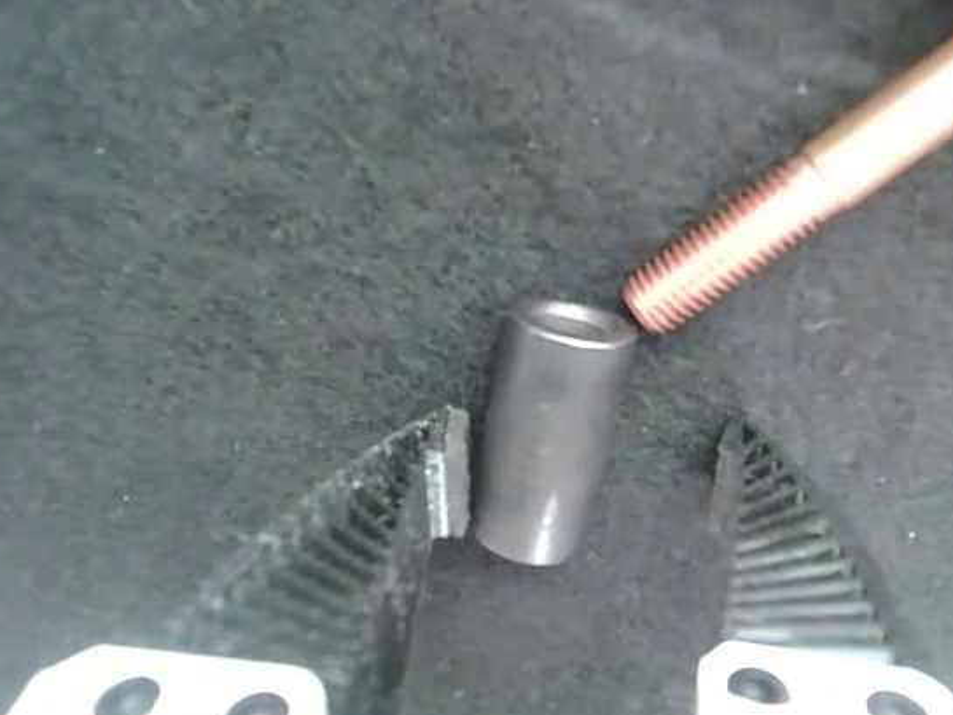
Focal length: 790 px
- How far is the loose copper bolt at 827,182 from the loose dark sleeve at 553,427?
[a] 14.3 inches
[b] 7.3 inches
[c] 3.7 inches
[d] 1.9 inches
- d
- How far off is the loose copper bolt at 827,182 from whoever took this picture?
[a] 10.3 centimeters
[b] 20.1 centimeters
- a
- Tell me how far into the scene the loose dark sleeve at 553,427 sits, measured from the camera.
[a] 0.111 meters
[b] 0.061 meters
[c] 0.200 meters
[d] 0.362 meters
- a
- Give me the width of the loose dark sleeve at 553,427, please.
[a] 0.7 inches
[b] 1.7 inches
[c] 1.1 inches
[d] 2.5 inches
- a
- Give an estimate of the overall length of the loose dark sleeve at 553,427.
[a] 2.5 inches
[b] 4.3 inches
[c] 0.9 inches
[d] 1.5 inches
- d
